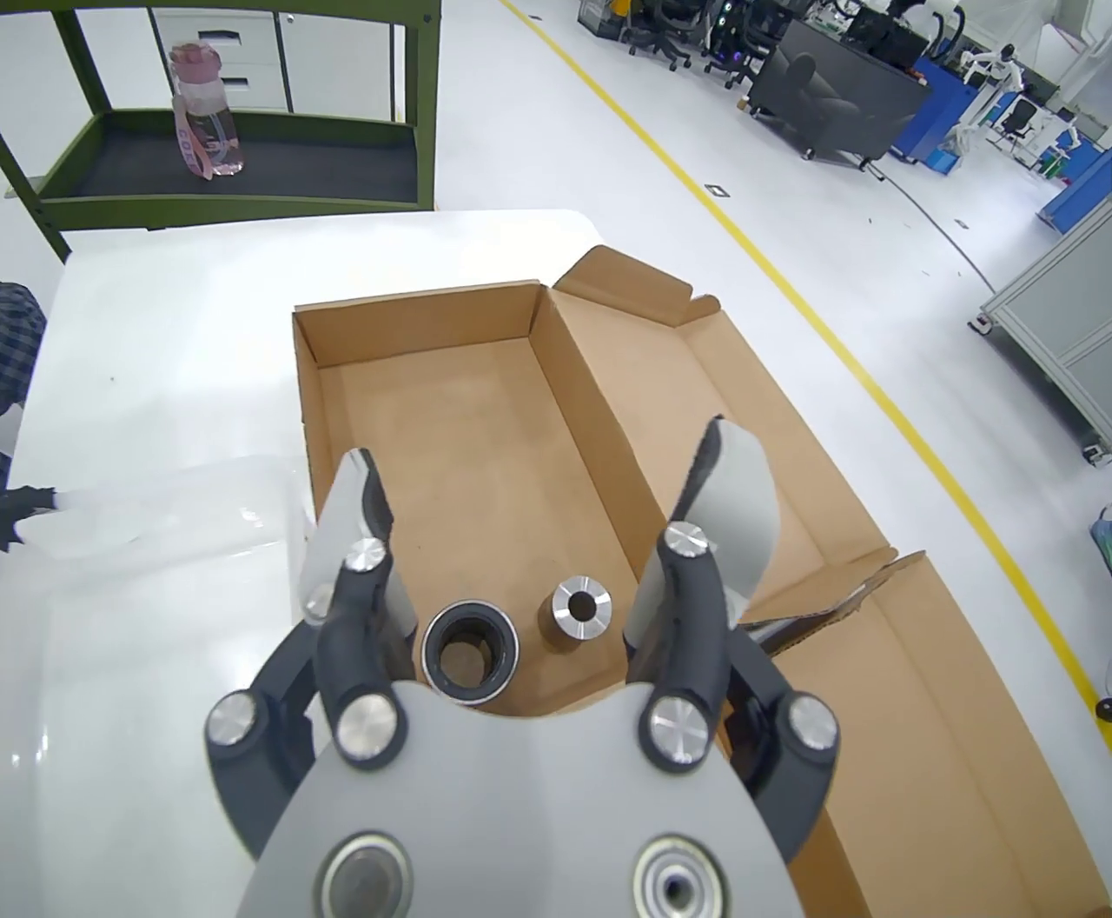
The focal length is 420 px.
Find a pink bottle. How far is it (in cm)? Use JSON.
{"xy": [202, 100], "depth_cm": 67.2}
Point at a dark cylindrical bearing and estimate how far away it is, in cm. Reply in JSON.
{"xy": [469, 648], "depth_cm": 27.2}
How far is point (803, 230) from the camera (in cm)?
192.6
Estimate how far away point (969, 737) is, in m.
0.29
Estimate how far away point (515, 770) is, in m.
0.05
